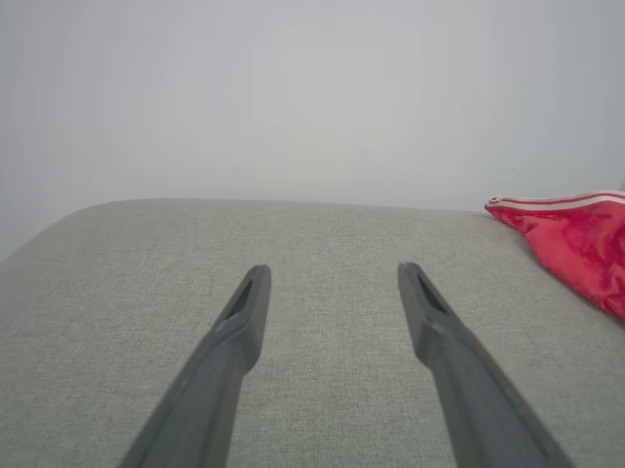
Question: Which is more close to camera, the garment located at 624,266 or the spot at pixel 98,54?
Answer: The garment located at 624,266.

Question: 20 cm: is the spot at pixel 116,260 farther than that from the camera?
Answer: Yes.

